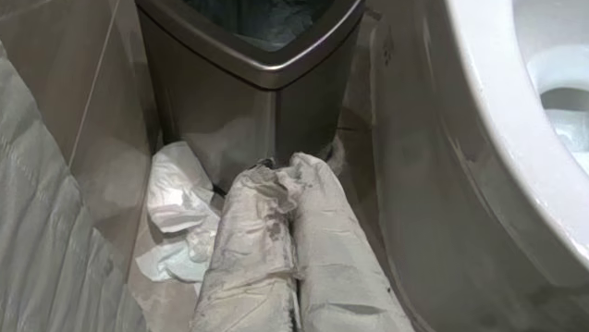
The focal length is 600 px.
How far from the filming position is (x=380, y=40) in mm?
977

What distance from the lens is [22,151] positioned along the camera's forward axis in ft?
0.81

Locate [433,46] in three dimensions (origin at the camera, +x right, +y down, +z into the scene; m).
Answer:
(0.113, -0.097, 0.518)

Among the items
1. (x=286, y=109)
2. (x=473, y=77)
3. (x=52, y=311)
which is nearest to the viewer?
(x=52, y=311)

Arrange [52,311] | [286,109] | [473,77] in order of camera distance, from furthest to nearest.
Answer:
[286,109] > [473,77] > [52,311]

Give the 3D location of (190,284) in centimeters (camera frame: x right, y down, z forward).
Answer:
(-13.7, 15.8, 80.1)

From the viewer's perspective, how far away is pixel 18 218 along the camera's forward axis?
24.5 cm

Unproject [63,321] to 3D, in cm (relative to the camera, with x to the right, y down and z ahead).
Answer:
(-12.1, 8.1, 30.5)

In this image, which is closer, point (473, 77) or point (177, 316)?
point (473, 77)

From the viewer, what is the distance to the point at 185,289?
79.6 cm

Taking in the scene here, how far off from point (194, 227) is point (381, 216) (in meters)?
0.28

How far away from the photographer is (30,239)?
0.26 meters

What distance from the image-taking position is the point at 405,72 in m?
0.85

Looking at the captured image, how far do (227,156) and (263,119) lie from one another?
0.420 ft

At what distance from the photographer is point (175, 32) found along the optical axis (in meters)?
0.66

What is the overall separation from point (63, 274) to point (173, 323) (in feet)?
1.61

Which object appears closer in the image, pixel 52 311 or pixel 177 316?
pixel 52 311

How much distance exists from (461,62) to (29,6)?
33.8cm

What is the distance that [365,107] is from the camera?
101.9cm

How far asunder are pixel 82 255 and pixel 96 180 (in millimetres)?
334

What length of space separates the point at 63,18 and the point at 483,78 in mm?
359

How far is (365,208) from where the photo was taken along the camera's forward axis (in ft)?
3.01
